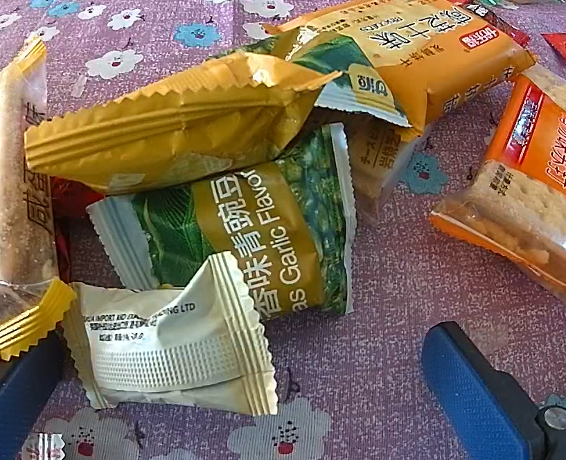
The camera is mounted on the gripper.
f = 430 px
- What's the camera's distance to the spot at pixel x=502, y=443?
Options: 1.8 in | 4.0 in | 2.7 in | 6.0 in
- 2.7 in
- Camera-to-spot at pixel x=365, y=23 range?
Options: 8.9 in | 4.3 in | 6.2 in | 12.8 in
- 6.2 in
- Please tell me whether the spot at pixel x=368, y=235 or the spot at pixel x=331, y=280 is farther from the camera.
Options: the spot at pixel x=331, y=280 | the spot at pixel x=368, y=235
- the spot at pixel x=368, y=235
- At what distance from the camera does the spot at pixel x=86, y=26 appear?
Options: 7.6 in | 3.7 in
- 7.6 in
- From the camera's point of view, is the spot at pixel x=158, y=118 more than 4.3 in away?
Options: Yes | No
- No
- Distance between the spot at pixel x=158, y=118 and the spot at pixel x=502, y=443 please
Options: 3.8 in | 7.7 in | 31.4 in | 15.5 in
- 3.8 in
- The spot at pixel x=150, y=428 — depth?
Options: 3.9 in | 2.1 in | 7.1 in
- 3.9 in
